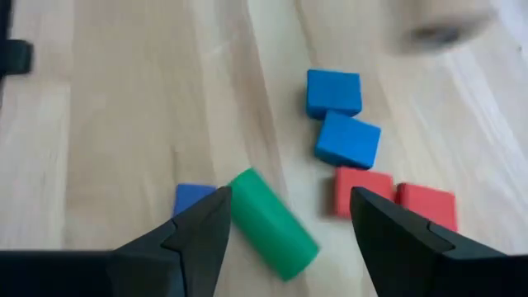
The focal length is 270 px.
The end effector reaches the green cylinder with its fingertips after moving 0.8 cm left, 3.5 cm down and 2.9 cm forward.
